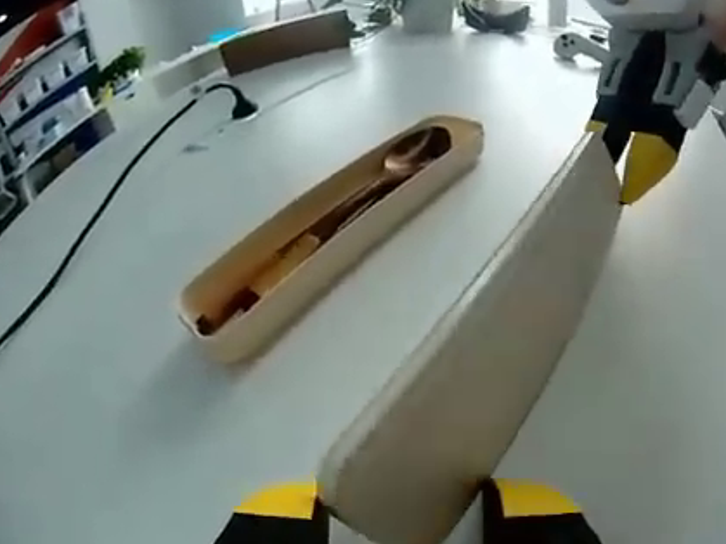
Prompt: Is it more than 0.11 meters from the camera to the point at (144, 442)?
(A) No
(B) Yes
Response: B

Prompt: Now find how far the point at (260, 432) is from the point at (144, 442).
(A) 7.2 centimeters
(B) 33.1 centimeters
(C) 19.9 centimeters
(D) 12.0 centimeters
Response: A

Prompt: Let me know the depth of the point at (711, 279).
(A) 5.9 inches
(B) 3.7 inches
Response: A

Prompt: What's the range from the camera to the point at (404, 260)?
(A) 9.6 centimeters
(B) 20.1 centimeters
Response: B

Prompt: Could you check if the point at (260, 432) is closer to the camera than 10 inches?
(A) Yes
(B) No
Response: A

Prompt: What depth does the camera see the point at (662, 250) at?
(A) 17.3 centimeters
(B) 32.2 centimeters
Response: A

